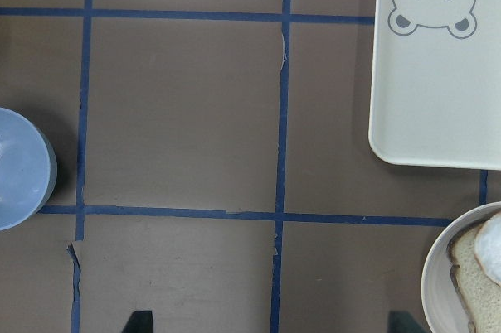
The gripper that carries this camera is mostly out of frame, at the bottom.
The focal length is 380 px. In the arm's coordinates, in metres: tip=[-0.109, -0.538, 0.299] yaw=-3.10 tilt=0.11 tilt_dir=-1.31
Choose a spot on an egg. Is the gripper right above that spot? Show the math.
Egg: pixel (488, 235)
Where the gripper would land: (254, 231)
Error right in the picture ≈ 0.266 m
Error up in the picture ≈ -0.003 m
Picture right, in the arm's axes = (cos(yaw), sin(yaw)) = (cos(-3.10), sin(-3.10)) = (-0.999, -0.042)
Picture up, in the arm's axes = (-sin(yaw), cos(yaw)) = (0.042, -0.999)
Move = error right * picture right + error up * picture up = 0.266 * (-0.999, -0.042) + (-0.003) * (0.042, -0.999) = (-0.266, -0.008) m
New position = tip + move = (-0.109, -0.538) + (-0.266, -0.008) = (-0.375, -0.546) m
Distance to move = sqrt((-0.266)^2 + (-0.008)^2) = 0.266 m
Lined up (within 0.02 m)? 0.266 >= 0.02, so no
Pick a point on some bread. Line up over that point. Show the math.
Bread: pixel (479, 293)
Where the gripper would land: (254, 231)
Error right in the picture ≈ 0.259 m
Error up in the picture ≈ -0.071 m
Picture right, in the arm's axes = (cos(yaw), sin(yaw)) = (cos(-3.10), sin(-3.10)) = (-0.999, -0.042)
Picture up, in the arm's axes = (-sin(yaw), cos(yaw)) = (0.042, -0.999)
Move = error right * picture right + error up * picture up = 0.259 * (-0.999, -0.042) + (-0.071) * (0.042, -0.999) = (-0.262, 0.060) m
New position = tip + move = (-0.109, -0.538) + (-0.262, 0.060) = (-0.371, -0.478) m
Distance to move = sqrt((-0.262)^2 + 0.060^2) = 0.269 m
Lined up before moving (within 0.02 m)? 0.269 >= 0.02, so no
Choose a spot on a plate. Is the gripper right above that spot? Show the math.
Plate: pixel (445, 313)
Where the gripper would land: (254, 231)
Error right in the picture ≈ 0.223 m
Error up in the picture ≈ -0.097 m
Picture right, in the arm's axes = (cos(yaw), sin(yaw)) = (cos(-3.10), sin(-3.10)) = (-0.999, -0.042)
Picture up, in the arm's axes = (-sin(yaw), cos(yaw)) = (0.042, -0.999)
Move = error right * picture right + error up * picture up = 0.223 * (-0.999, -0.042) + (-0.097) * (0.042, -0.999) = (-0.227, 0.088) m
New position = tip + move = (-0.109, -0.538) + (-0.227, 0.088) = (-0.336, -0.450) m
Distance to move = sqrt((-0.227)^2 + 0.088^2) = 0.243 m
Lined up (within 0.02 m)? 0.243 >= 0.02, so no
